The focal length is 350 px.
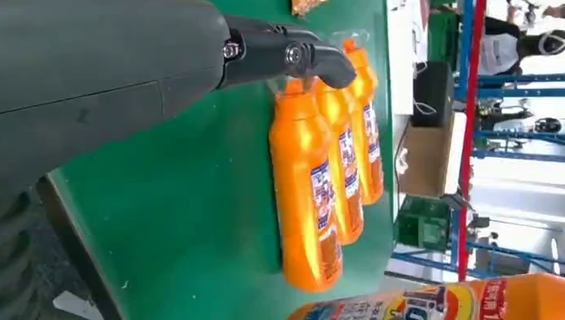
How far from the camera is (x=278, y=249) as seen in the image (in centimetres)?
47.6

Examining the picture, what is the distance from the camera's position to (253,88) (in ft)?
1.32

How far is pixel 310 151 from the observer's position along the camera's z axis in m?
0.41

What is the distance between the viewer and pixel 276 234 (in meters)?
0.47

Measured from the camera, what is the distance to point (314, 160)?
41.2 cm

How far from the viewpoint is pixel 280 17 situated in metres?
0.43

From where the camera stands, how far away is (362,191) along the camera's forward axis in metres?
0.60

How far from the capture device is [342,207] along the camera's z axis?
51.7cm
